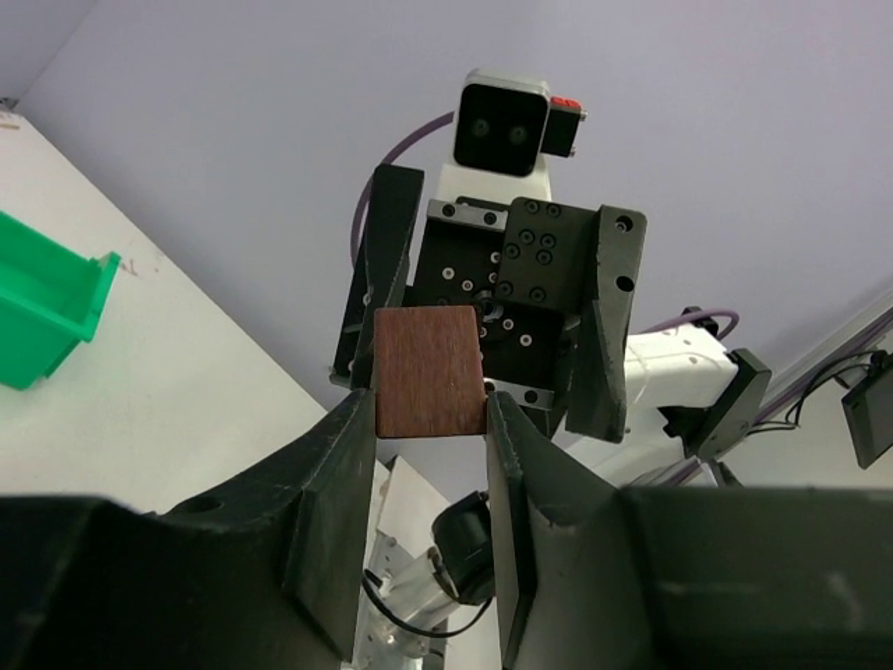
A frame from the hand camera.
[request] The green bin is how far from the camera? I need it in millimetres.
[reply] 522 millimetres
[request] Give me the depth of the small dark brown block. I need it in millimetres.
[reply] 153 millimetres
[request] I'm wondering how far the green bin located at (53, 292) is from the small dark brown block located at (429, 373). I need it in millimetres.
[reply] 535 millimetres
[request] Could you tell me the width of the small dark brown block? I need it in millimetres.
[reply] 30 millimetres
